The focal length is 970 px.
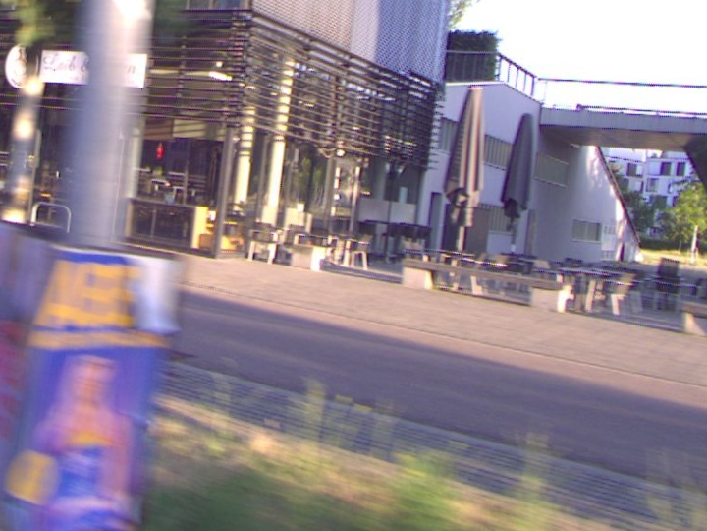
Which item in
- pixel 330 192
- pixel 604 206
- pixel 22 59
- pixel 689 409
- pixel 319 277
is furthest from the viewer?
pixel 604 206

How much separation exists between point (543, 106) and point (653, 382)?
3080 cm

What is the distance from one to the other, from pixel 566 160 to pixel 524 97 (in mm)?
8285

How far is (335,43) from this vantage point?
79.3ft

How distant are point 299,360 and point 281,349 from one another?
600mm

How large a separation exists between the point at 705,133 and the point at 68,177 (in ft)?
130

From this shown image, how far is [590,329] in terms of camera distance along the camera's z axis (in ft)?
55.2

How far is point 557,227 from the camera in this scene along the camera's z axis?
155 feet

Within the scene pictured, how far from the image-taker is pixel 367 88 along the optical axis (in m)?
25.0

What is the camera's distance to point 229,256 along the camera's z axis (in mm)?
20744

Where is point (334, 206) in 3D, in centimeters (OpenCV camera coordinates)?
(-53, -145, 2507)

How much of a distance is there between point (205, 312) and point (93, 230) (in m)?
10.3

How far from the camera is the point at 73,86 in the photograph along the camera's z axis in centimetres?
282

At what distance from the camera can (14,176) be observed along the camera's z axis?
221 inches

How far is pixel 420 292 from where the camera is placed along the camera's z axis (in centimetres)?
1887

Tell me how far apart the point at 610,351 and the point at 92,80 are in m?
12.7

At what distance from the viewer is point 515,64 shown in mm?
39024

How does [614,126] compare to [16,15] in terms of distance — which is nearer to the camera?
[16,15]

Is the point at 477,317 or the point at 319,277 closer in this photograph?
the point at 477,317

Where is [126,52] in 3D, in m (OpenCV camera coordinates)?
(-0.67, -0.61, 2.83)

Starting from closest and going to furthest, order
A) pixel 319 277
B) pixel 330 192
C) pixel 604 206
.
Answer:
pixel 319 277 → pixel 330 192 → pixel 604 206

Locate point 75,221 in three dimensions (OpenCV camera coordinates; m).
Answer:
(-0.83, -0.12, 2.82)

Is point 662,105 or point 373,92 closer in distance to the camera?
point 373,92
